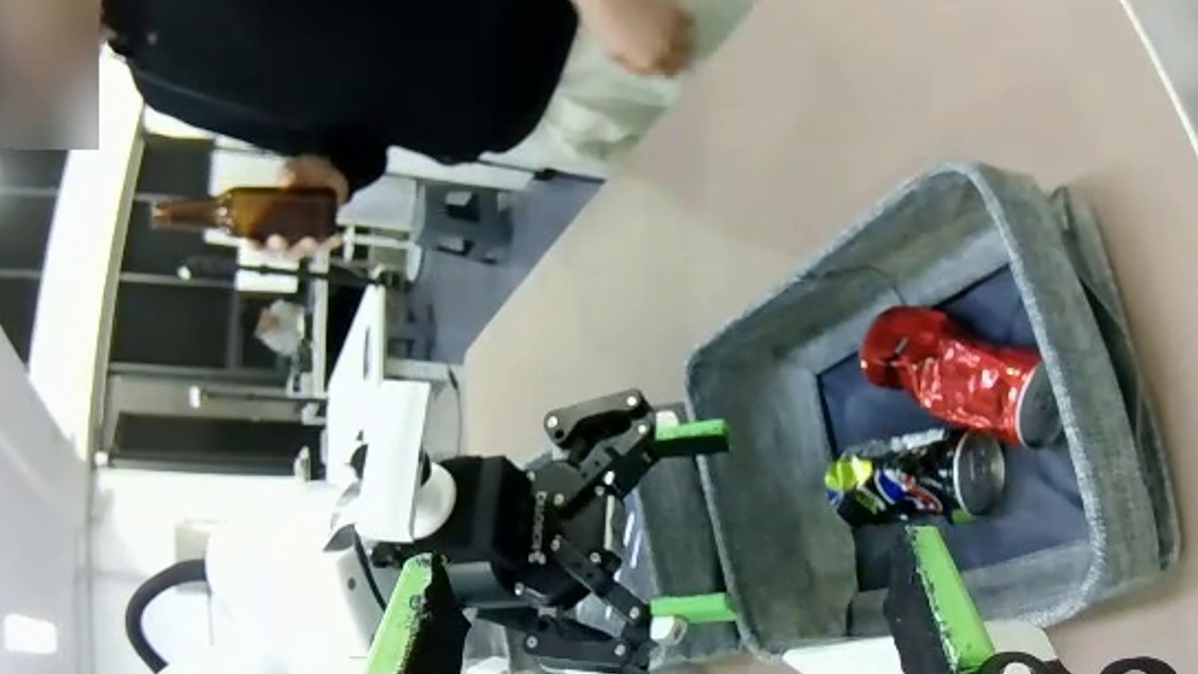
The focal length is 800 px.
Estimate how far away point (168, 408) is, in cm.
467.4
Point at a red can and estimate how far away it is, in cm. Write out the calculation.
Location: (952, 373)
Edges: (943, 424), (980, 339)
Size in the image = √((980 - 943)² + (424 - 339)²) = 93 px
Real size ≈ 5.1 cm
Distance = focal length × real size / size in the image = 800 × 5.1 / 93 = 43.9 cm
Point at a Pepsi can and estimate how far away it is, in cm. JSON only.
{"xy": [919, 479], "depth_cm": 43.5}
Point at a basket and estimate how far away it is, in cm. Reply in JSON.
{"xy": [1122, 470], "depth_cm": 31.1}
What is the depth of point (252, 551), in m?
0.46
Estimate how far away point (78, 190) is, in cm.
416.2
